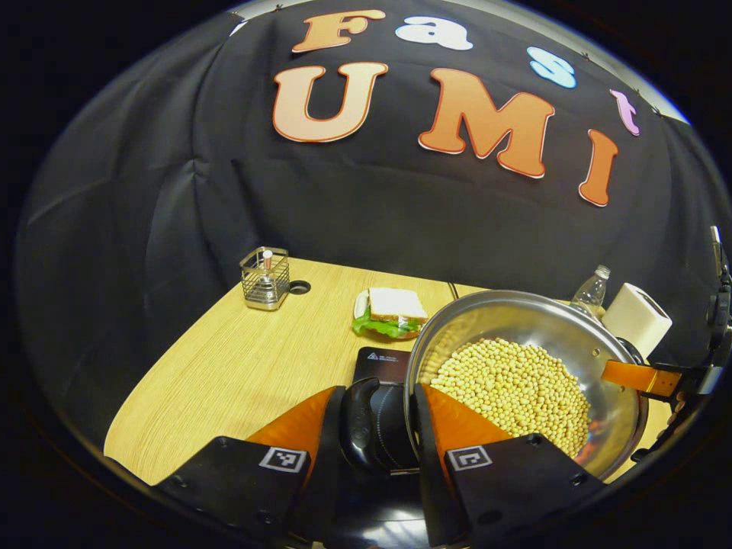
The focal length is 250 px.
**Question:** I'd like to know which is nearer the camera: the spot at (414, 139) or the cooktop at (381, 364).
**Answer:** cooktop at (381, 364)

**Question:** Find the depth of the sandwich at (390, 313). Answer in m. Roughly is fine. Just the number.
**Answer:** 0.41

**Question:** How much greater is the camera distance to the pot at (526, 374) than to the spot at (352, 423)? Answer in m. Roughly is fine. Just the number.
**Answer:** 0.08

